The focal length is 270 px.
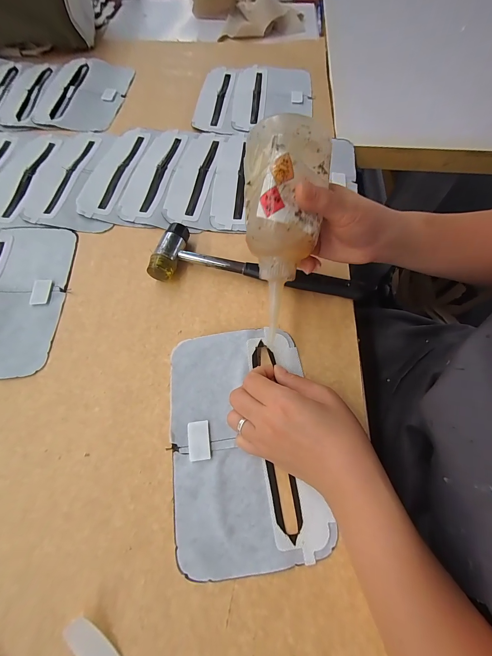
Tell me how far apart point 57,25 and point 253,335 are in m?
0.682

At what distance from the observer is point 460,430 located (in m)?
0.181

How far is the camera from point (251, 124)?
43.5 cm

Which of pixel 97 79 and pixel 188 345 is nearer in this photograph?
pixel 188 345

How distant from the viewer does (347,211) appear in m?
0.214

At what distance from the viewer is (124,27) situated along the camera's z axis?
0.579m

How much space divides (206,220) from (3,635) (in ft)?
1.354

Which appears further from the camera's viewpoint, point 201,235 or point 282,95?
point 282,95

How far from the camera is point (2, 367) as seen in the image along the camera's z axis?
278 mm

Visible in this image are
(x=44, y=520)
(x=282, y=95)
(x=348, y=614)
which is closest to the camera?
(x=348, y=614)

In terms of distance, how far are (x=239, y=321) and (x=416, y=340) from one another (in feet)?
0.970

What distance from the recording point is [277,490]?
23.2 centimetres

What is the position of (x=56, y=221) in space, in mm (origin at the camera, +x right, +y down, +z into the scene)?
(-247, -139, 357)

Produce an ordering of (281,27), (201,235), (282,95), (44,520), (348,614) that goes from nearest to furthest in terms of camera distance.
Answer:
(348,614) < (44,520) < (201,235) < (282,95) < (281,27)

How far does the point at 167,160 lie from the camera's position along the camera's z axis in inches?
15.78

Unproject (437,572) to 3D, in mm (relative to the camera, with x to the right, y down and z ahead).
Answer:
(124, 159, 178)

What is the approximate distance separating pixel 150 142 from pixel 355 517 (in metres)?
0.521

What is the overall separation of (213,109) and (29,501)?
57.7 cm

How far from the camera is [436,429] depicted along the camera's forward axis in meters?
0.196

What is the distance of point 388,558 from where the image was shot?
0.171 metres

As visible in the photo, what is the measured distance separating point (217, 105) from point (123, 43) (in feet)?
0.964

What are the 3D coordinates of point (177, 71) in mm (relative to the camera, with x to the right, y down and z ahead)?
(-128, -477, 508)

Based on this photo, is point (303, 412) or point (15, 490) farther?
point (15, 490)
